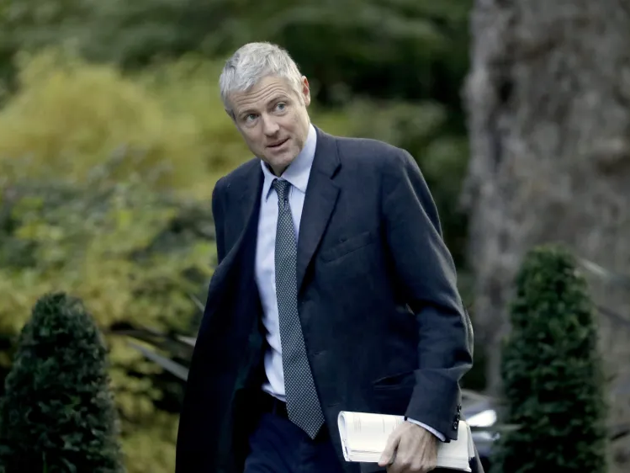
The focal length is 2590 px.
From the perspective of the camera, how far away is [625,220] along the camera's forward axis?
17.1 meters

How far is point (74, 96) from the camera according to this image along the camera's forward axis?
20.1 metres

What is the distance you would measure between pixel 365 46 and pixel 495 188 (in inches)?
397

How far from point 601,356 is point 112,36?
60.1 feet

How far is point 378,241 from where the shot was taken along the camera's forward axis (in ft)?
21.1

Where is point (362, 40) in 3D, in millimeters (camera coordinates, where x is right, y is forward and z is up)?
(520, 28581, 2161)

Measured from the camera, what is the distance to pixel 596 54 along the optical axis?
17088 mm

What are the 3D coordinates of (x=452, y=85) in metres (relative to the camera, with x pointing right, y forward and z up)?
(1.61, 30.27, 1.77)

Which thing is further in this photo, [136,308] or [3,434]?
[136,308]

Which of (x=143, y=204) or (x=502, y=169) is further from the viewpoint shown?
(x=502, y=169)

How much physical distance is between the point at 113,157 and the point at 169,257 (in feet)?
8.70

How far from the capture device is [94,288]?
12.4 m

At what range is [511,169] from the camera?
58.6 ft

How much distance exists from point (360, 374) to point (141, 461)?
234 inches

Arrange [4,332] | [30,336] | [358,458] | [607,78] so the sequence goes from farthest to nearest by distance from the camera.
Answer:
[607,78], [4,332], [30,336], [358,458]

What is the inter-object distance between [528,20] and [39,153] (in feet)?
14.1

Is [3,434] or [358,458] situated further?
[3,434]

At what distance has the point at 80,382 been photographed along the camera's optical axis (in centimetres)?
867

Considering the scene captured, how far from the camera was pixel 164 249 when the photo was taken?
559 inches

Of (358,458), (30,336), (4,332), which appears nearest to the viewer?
(358,458)

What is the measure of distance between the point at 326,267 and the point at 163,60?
71.9 feet

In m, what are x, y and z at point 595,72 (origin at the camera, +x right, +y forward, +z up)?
(1.86, 17.15, 1.08)

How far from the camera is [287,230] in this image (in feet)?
21.5
